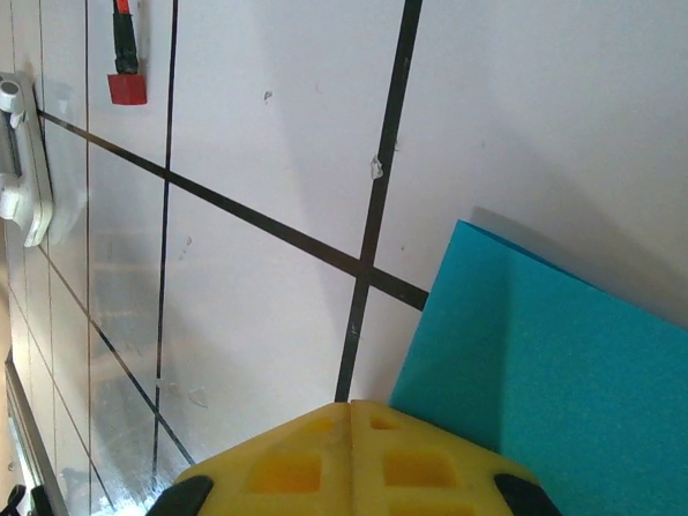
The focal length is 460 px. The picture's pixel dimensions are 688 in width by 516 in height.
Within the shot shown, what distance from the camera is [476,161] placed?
73 mm

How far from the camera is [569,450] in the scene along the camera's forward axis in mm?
63

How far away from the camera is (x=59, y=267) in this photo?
30.2 centimetres

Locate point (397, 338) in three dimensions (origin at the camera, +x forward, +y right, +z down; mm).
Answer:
(89, 10, 16)

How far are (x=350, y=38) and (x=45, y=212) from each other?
0.924ft

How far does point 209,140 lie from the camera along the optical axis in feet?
0.446

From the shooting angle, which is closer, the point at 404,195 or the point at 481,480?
the point at 481,480

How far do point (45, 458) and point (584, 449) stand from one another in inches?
19.84

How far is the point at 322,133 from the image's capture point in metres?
0.099

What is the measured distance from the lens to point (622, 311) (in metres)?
0.057

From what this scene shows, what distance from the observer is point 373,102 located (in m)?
0.087

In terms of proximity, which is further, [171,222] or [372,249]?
[171,222]

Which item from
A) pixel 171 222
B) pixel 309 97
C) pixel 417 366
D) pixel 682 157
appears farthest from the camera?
pixel 171 222

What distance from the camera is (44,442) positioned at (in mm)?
418

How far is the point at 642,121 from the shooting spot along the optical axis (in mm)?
56

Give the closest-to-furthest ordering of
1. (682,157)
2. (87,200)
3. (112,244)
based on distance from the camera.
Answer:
(682,157)
(112,244)
(87,200)

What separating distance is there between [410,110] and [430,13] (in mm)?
16

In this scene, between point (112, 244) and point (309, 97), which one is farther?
point (112, 244)

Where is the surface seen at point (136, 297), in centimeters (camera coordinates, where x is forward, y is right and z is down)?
(19.5, -8.9, 1.7)

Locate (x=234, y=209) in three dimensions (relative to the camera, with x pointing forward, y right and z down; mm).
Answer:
(128, -31, -14)

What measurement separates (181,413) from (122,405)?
7.6 cm

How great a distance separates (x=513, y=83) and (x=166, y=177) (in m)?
0.128

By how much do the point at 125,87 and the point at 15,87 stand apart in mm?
203
